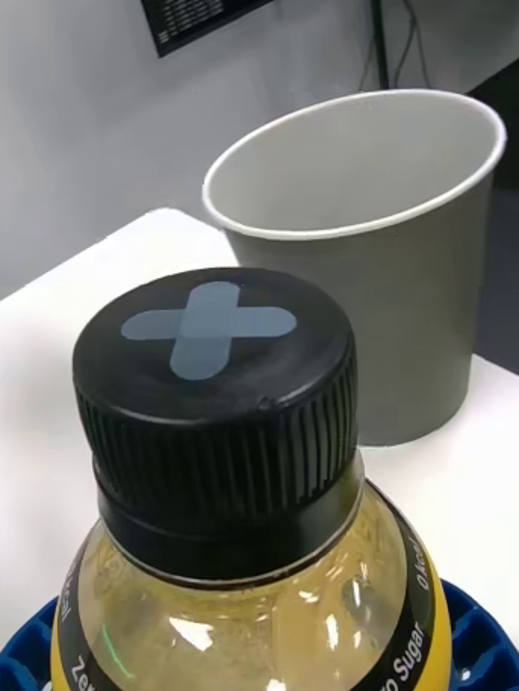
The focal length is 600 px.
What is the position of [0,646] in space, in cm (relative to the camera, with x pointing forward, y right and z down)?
(45.4, -20.6, 24.0)

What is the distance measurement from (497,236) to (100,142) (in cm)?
124.7

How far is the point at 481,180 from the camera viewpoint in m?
0.36

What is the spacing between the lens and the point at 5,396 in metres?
0.71

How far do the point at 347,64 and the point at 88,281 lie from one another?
5.511 ft

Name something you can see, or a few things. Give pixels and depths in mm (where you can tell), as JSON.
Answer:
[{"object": "bottle", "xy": [244, 626]}, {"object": "gray bin", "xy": [372, 247], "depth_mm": 356}]

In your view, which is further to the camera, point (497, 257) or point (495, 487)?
point (497, 257)

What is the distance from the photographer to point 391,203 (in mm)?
534

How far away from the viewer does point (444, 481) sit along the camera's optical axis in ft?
1.54

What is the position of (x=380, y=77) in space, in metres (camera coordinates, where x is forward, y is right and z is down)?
(2.260, 0.447, -0.987)

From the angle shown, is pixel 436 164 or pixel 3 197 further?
pixel 3 197

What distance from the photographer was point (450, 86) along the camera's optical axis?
8.341 ft

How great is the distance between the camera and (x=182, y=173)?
1.95 m

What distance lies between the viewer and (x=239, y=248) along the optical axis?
0.41m

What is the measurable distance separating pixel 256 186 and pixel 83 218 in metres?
1.44

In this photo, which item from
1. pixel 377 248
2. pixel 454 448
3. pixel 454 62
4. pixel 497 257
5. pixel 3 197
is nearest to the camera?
pixel 377 248

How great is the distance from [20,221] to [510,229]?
4.909 feet

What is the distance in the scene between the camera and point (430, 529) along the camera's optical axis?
44.3cm
